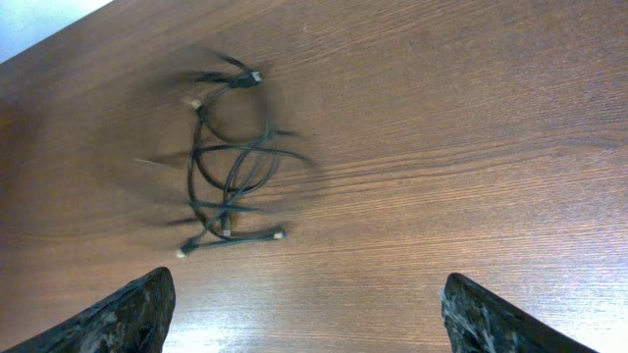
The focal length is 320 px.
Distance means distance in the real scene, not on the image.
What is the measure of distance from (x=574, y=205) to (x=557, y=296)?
89 mm

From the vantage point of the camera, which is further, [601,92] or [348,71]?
[348,71]

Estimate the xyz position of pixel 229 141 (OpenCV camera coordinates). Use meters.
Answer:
(-0.119, -0.048, 0.461)

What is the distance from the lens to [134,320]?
0.07 m

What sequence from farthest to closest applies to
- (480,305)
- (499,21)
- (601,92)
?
(499,21) > (601,92) > (480,305)

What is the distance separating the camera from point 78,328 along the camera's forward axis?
6.1 centimetres

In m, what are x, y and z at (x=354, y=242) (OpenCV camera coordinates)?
(0.052, 0.081, 0.381)

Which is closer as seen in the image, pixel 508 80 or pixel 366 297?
pixel 508 80

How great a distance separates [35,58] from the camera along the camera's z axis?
66.5cm

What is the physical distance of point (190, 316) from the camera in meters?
0.47

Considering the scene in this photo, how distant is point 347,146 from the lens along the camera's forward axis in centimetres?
39.2

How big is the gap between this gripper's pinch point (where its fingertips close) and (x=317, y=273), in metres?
0.31

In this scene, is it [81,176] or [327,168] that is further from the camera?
[81,176]

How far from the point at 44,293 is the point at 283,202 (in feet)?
1.78

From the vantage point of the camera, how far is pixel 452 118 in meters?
0.35

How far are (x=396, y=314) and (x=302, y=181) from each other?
0.19 m

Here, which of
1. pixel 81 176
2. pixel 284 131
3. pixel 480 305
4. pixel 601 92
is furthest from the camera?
pixel 81 176

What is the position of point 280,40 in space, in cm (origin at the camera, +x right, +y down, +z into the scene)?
(-4.3, -18.5, 43.8)

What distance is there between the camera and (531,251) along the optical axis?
31.3 cm

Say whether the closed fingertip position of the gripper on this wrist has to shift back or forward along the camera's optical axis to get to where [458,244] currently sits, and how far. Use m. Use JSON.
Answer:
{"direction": "forward", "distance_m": 0.243}

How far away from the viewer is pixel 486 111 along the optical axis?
0.34 metres

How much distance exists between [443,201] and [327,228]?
0.14 metres

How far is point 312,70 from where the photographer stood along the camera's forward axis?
0.42 metres

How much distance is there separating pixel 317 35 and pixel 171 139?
27.7 cm

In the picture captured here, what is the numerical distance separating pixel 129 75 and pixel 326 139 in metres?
0.39

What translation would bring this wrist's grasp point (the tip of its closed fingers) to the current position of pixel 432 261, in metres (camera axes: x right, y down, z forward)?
(0.132, 0.059, 0.252)

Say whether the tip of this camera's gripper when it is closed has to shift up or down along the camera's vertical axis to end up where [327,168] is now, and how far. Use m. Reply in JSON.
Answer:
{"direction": "up", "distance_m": 0.044}
